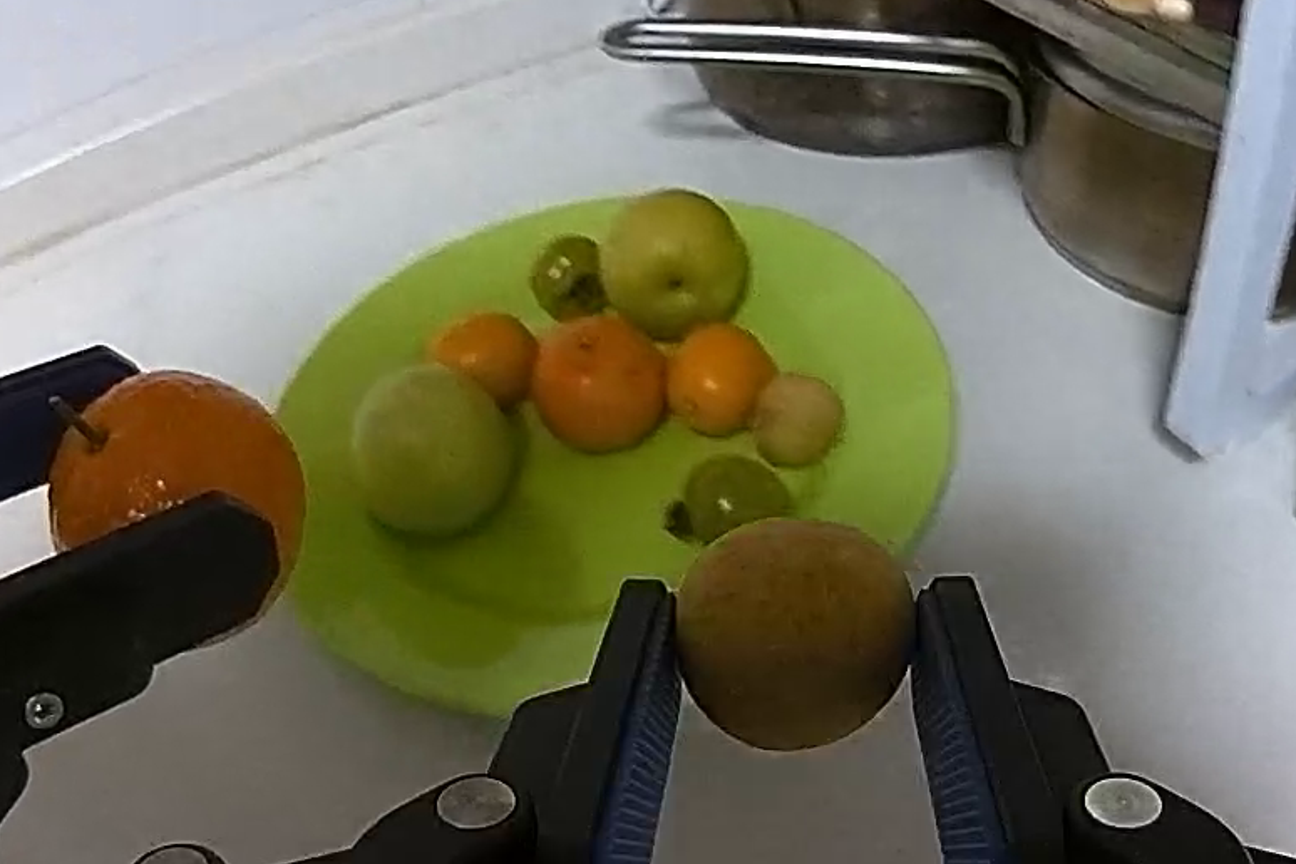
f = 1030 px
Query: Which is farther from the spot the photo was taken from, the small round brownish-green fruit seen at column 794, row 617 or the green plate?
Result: the green plate
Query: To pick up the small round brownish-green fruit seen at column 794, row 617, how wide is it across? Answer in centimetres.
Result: around 2.6cm
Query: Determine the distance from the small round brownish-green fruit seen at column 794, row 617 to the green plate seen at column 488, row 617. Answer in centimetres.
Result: around 18.4cm
